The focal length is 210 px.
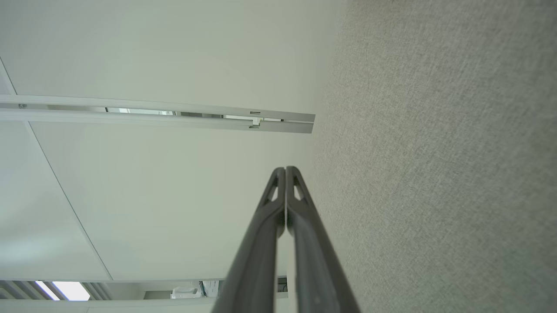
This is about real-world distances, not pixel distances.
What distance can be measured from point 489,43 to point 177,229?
3.805 ft

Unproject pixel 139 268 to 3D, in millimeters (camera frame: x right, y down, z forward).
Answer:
(-752, 618, 1150)

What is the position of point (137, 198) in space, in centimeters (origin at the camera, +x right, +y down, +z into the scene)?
(-59.6, 18.5, 90.6)

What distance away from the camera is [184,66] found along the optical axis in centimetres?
65.6

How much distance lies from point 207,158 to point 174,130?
156 mm

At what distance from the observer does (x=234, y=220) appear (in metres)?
1.019

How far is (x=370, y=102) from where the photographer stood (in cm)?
22.8

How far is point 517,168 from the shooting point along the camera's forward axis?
106 mm

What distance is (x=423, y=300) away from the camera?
157 millimetres

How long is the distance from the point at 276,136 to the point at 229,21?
15.48 inches

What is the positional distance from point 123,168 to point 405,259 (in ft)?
3.129

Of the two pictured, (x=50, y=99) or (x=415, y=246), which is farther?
(x=50, y=99)

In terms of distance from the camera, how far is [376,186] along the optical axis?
0.698 feet

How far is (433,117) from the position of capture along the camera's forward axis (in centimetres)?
15.4

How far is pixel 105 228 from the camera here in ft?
3.217

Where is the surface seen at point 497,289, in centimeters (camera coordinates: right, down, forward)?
(12.3, 7.5, 11.2)

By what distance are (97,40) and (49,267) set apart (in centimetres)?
127.8

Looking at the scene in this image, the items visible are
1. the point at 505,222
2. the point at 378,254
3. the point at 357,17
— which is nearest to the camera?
the point at 505,222

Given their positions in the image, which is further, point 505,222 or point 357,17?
point 357,17

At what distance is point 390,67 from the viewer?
0.655ft

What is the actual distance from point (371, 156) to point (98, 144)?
3.031 ft

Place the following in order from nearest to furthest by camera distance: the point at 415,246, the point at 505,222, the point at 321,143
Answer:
the point at 505,222
the point at 415,246
the point at 321,143

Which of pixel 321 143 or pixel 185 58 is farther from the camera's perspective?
pixel 185 58
